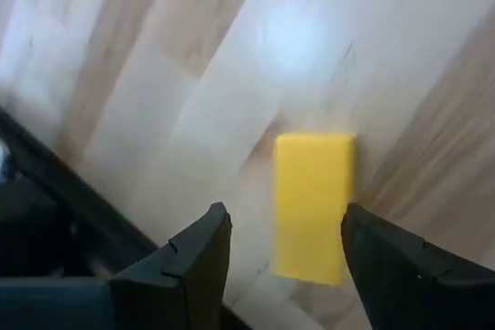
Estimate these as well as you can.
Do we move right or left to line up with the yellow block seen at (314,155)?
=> right
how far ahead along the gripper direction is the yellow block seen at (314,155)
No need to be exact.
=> 2 cm
